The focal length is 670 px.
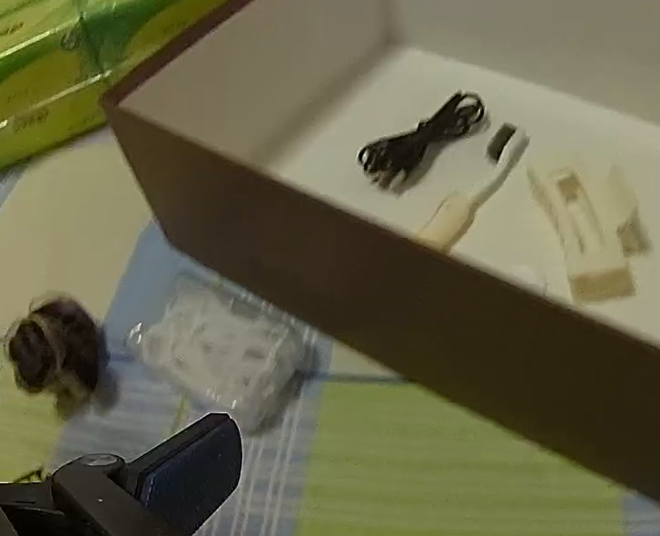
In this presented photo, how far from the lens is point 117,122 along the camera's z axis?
333mm

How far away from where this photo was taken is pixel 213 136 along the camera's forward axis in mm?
411

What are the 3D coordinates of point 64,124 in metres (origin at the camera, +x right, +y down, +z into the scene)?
(-0.212, -0.110, 0.497)

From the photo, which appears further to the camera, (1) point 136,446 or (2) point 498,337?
(1) point 136,446

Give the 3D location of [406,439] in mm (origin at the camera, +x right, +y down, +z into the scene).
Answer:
(35, 82, 315)

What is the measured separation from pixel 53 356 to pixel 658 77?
390 mm

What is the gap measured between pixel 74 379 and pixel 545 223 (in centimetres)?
27.6

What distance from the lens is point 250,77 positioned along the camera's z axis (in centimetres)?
41.5

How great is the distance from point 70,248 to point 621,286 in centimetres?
34.7

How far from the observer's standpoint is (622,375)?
20.9 centimetres

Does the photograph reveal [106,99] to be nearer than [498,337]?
No

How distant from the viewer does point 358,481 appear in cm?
30.6

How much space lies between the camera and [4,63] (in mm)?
444

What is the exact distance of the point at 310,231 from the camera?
27.7cm

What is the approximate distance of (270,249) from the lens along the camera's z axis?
31.6 cm

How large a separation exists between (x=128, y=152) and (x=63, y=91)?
0.566ft

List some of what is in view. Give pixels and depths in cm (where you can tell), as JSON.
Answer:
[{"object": "black cable", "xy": [419, 152]}, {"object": "dark furry scrunchie", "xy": [54, 345], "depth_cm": 32.9}, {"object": "cream hair clip", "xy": [586, 226], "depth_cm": 33.7}, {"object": "brown box", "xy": [471, 345], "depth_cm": 26.2}, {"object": "toothbrush", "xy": [478, 196], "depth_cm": 39.5}]

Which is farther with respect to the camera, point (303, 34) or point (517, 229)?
point (303, 34)
